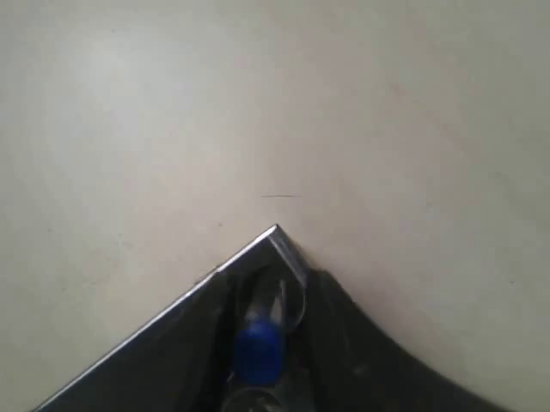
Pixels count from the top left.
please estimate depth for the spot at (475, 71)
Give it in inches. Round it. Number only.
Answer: 9
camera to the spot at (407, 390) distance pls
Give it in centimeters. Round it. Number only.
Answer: 7
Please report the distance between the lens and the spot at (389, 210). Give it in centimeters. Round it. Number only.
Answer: 22
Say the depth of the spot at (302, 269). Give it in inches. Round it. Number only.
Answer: 5
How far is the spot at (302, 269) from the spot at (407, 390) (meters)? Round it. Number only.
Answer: 0.07
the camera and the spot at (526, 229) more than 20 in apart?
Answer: No.
